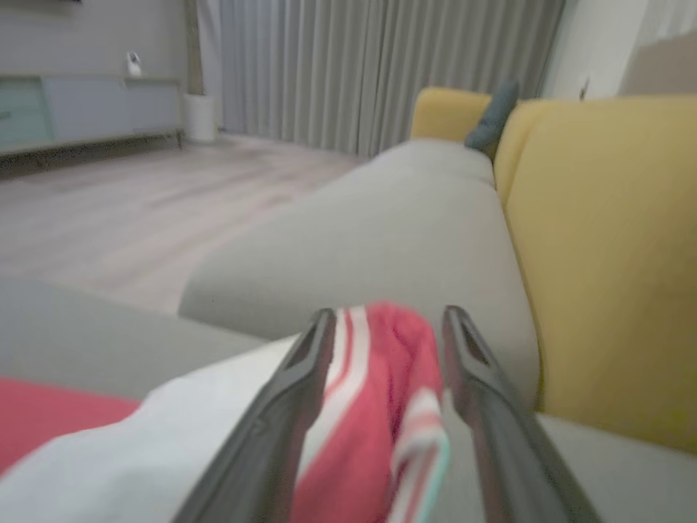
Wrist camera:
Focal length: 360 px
Tell me the distance from the camera to the spot at pixel <544, 62>.
a. 3.4 ft
b. 16.3 ft
c. 9.7 ft
d. 5.8 ft
c

How far away does the spot at pixel <301, 88> sit from the point where this was shot?
a. 6.2 ft
b. 12.0 ft
c. 23.2 ft
b

How far from the camera would you say the spot at pixel <603, 488> is?
a. 2.4 ft
b. 1.4 ft
c. 0.8 ft
d. 0.4 ft
c

what is distance between the spot at pixel <367, 62> and the spot at pixel <603, 488>
a. 12.2 ft
b. 18.2 ft
a

Is the spot at pixel <165, 178> or the spot at pixel <367, 62> the nearer one?
a. the spot at pixel <165, 178>
b. the spot at pixel <367, 62>
a

